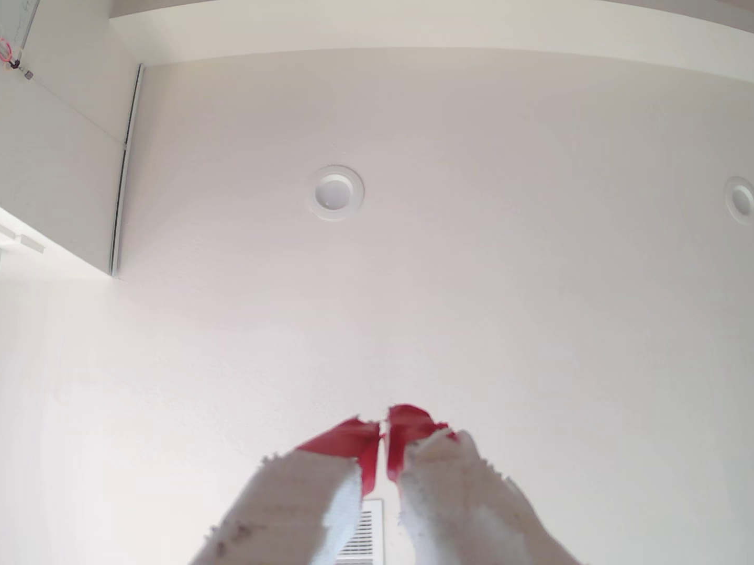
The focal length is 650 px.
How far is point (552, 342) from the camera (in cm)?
49.8
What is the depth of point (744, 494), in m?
0.438
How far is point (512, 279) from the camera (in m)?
0.513
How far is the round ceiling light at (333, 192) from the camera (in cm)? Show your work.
Real size ≈ 4.8 cm
Opposite edges: (309, 189), (363, 196)
Size in pixels = √((363 − 309)² + (196 − 189)²) = 54 px
Distance from the camera = focal length × real size / size in pixels = 650 × 4.8 / 54 = 57.8 cm
